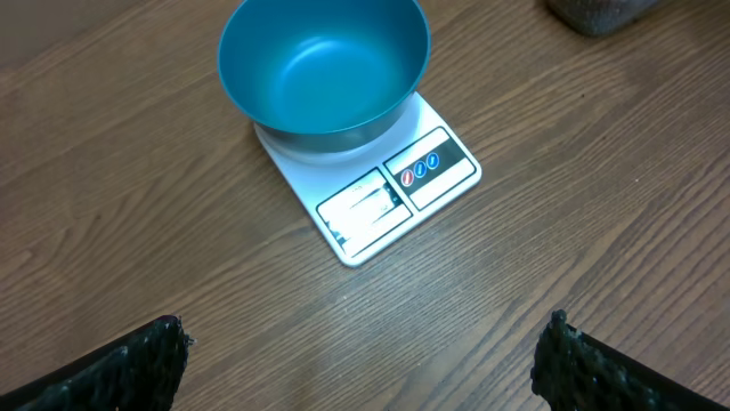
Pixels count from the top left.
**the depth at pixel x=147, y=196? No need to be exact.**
Approximately 0.36 metres.

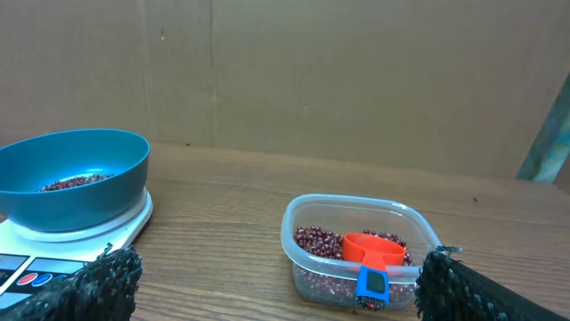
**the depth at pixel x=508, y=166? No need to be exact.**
Approximately 0.60 metres.

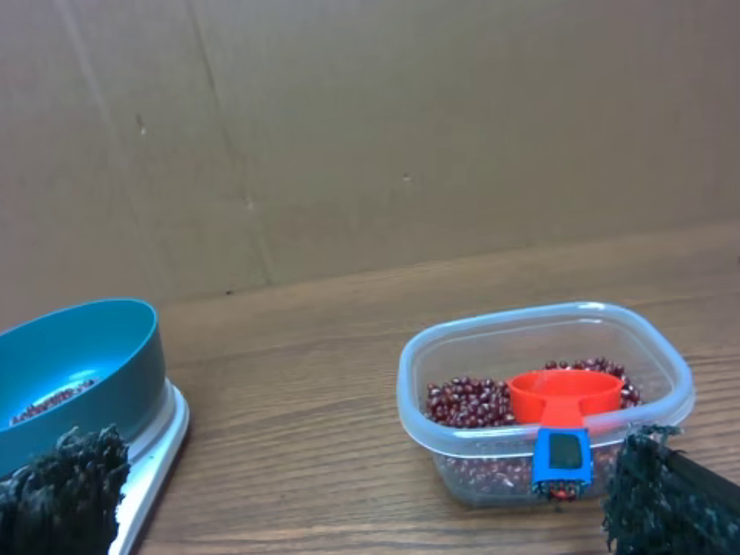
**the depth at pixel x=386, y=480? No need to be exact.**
Approximately 0.33 metres.

